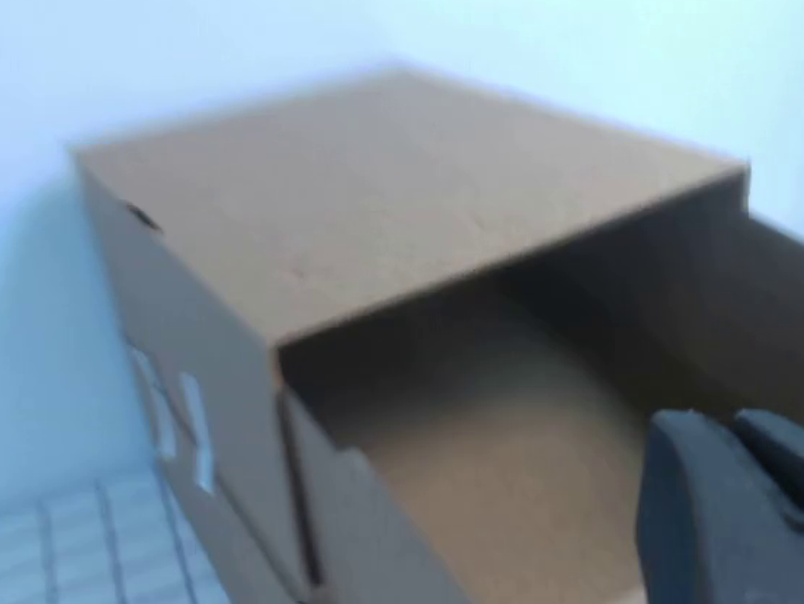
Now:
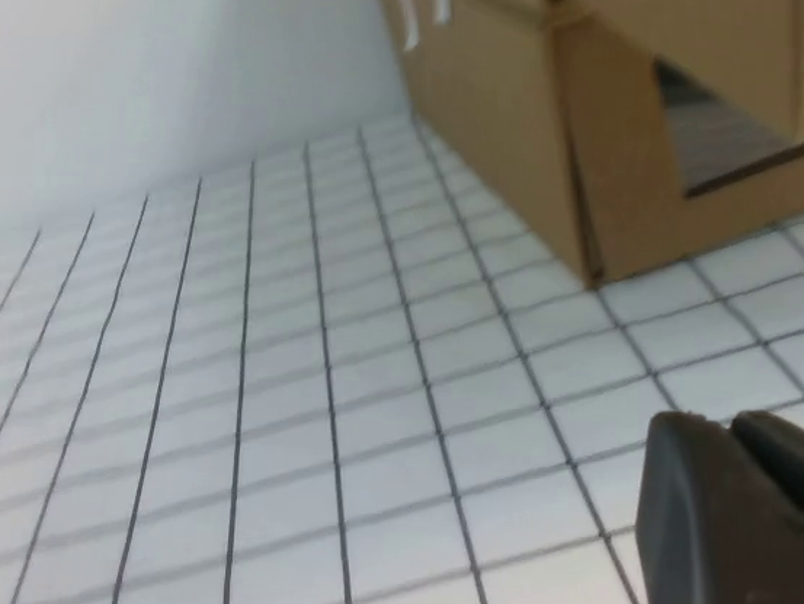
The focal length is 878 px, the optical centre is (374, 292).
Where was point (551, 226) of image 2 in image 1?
out of view
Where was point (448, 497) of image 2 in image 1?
out of view
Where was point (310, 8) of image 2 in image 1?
[60, 383]
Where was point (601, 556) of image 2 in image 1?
out of view
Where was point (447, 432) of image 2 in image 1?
out of view
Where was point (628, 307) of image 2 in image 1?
out of view
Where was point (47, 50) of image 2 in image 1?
out of view
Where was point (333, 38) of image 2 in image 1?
[82, 408]
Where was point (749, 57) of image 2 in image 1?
out of view
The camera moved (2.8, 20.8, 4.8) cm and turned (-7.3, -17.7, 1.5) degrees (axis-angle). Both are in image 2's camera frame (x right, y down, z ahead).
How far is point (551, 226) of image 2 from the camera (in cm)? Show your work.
Match in image 1: out of view, so can't triangulate
Estimated depth ~ 47.0 cm
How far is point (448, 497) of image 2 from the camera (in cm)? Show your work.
Match in image 1: out of view, so can't triangulate
Estimated depth ~ 35.5 cm
